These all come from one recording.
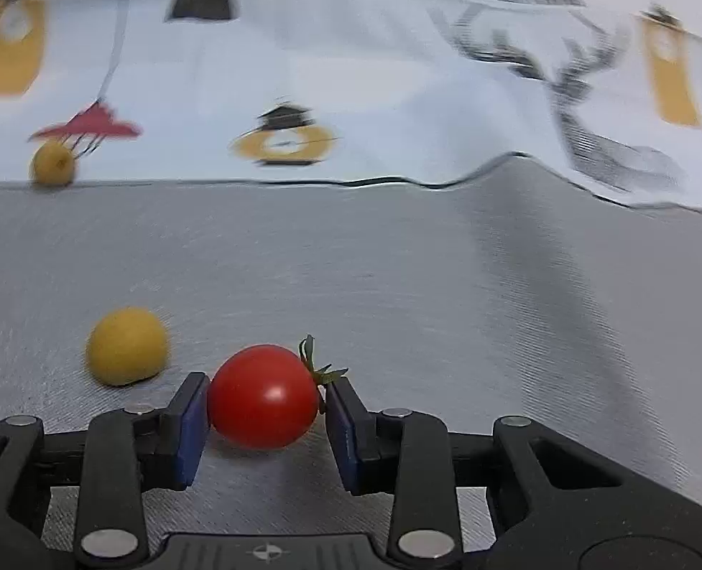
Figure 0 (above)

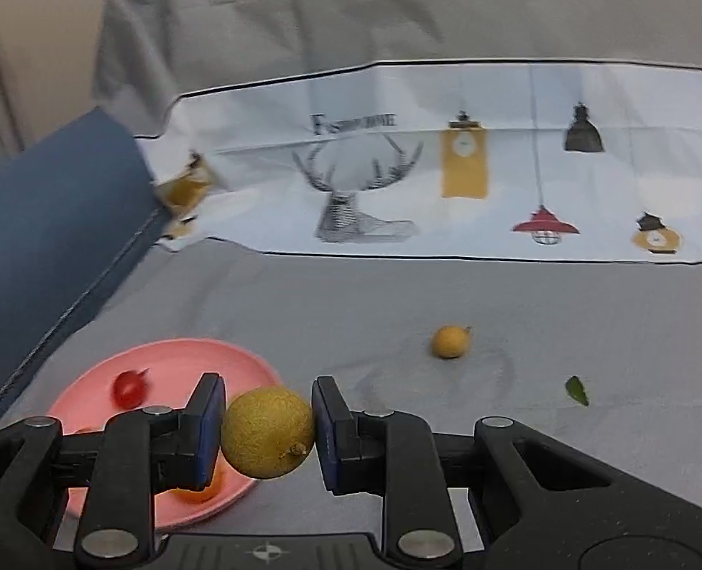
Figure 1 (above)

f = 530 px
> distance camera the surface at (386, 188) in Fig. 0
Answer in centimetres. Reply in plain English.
Around 29.6cm.
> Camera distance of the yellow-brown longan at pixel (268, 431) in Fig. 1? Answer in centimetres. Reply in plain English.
Its depth is about 12.3cm.
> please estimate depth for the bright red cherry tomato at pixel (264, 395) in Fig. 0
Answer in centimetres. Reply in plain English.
The bright red cherry tomato at pixel (264, 395) in Fig. 0 sits about 12.9cm away.
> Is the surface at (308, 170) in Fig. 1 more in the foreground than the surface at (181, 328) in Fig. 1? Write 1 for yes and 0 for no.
0
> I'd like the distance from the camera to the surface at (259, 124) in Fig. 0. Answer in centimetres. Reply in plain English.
Estimated at 34.7cm.
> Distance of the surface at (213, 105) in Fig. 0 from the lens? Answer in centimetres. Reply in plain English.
Maybe 36.1cm.
